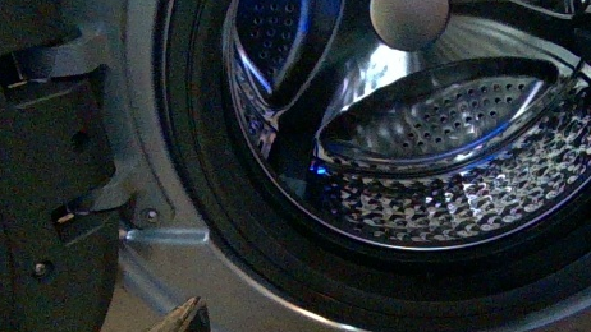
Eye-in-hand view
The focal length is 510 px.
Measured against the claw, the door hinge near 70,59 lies left.
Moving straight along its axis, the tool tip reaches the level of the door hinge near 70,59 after 190 mm.
